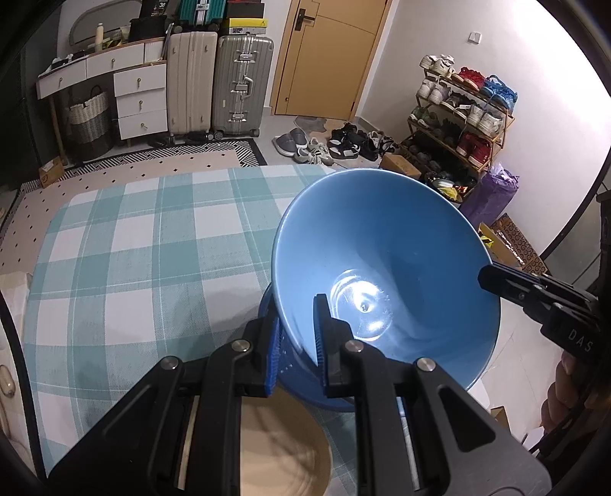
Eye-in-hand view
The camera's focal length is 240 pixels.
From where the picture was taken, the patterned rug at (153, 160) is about 130.0 cm away.
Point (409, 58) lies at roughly 162.1 cm from the camera.
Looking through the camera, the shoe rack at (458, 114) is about 109.9 cm away.
